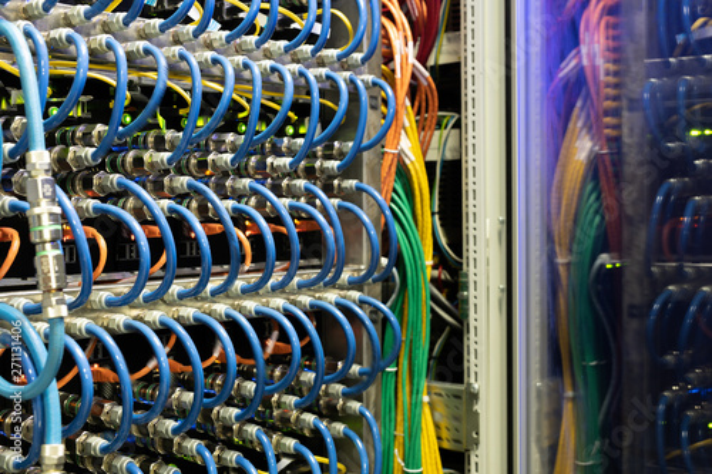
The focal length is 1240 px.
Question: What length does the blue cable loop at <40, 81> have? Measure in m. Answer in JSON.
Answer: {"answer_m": 0.13}

